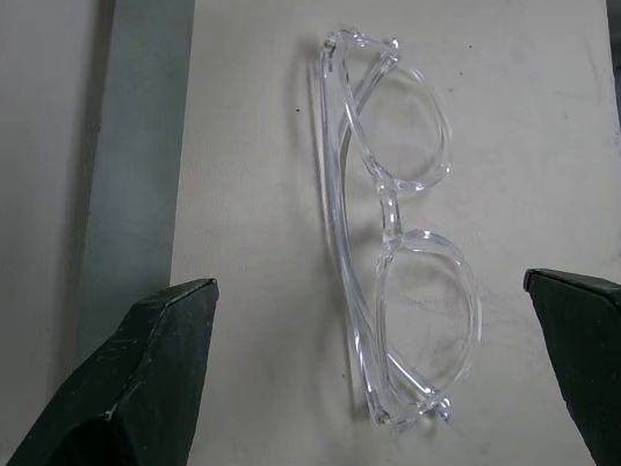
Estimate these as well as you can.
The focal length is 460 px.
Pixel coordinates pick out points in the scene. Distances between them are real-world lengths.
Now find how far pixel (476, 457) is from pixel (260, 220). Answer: about 10.6 cm
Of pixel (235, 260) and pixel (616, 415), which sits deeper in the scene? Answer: pixel (235, 260)
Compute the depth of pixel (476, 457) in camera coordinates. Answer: about 14.9 cm
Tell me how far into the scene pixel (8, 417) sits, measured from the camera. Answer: about 13.1 cm
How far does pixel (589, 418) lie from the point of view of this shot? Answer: about 7.9 cm
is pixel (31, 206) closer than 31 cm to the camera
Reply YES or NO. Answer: YES
